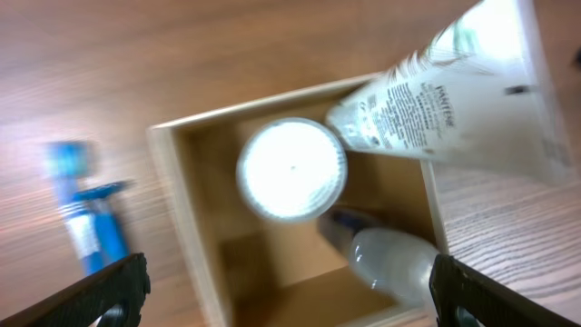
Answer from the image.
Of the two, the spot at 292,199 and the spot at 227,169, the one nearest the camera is the spot at 292,199.
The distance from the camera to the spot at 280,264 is 0.308m.
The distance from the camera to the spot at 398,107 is 0.163m.
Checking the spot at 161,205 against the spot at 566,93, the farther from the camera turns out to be the spot at 566,93.
